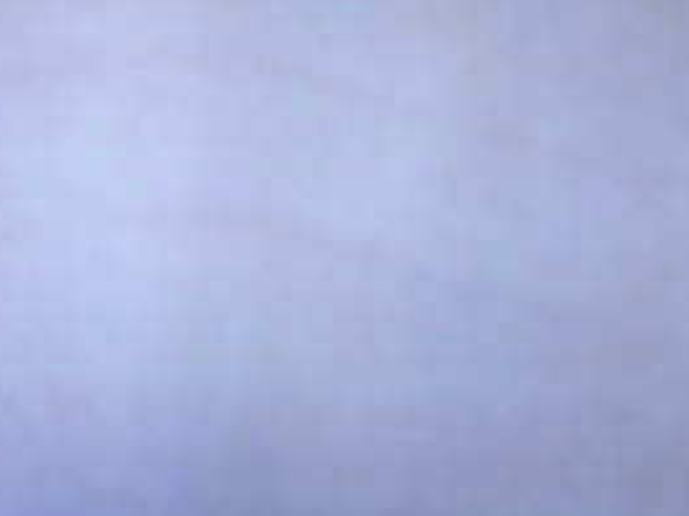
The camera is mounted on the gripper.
<question>How far is the point at <465, 403> from where the picture was taken (mm)? A rough figure will do. Reply in plain English.</question>
<answer>I'd estimate 68 mm.</answer>
<question>Need depth of the point at <667, 233> from the camera. (in mm) A rough figure will do. Reply in plain English.</question>
<answer>About 67 mm from the camera.</answer>
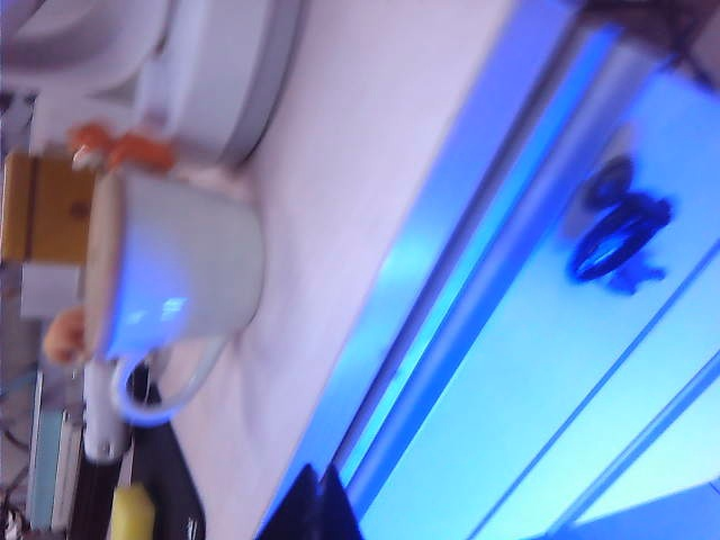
<question>How far is the point at <239, 34> from where the picture was taken (mm)? A rough figure will do. Reply in plain English.</question>
<answer>I'd estimate 247 mm.</answer>
<question>Need depth of the point at <151, 504> from the camera. (in mm) A rough figure will do. Reply in plain English.</question>
<answer>About 456 mm from the camera.</answer>
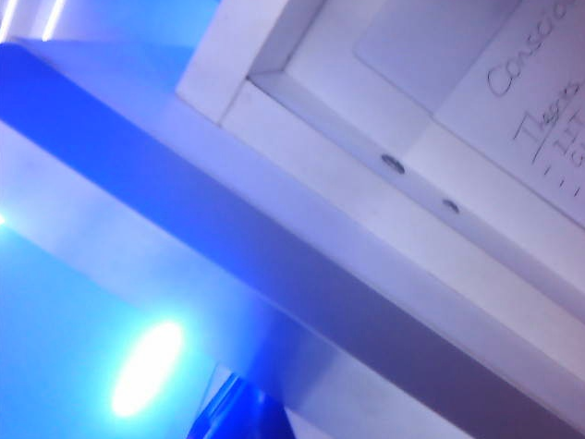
<question>How far is the point at <469, 129> from where the picture was taken (mm)? A rough figure will do. Reply in plain English.</question>
<answer>I'd estimate 192 mm.</answer>
<question>Need depth of the point at <498, 169> from the camera. (in mm) A rough figure will do. Reply in plain English.</question>
<answer>About 195 mm from the camera.</answer>
